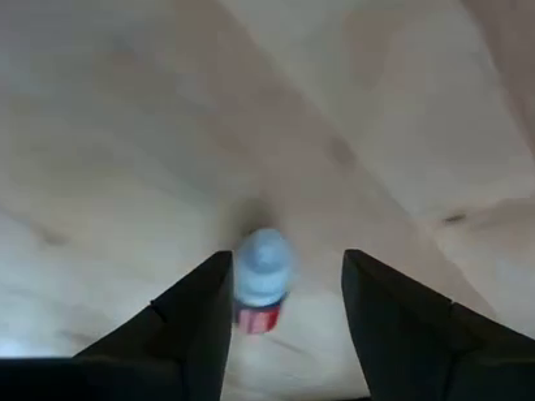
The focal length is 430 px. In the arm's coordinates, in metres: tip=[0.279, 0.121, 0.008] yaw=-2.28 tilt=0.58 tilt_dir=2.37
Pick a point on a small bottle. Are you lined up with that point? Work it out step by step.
Small bottle: at (263, 266)
Where the gripper would land: (297, 216)
Offset right in the image ≈ -0.009 m
Offset up in the image ≈ -0.006 m
Image right, in the arm's axes = (cos(yaw), sin(yaw)) = (cos(-2.28), sin(-2.28)) = (-0.651, -0.759)
Image up, in the arm's axes = (-sin(yaw), cos(yaw)) = (0.759, -0.651)
Move = offset right × image right + offset up × image up = -0.009 × (-0.651, -0.759) + (-0.006) × (0.759, -0.651) = (0.001, 0.011) m
Goal = tip + move = (0.279, 0.121) + (0.001, 0.011) = (0.280, 0.132) m
Distance to move = √(0.001² + 0.011²) = 0.011 m
Lined up (within 0.02 m)? 0.011 < 0.02, so yes
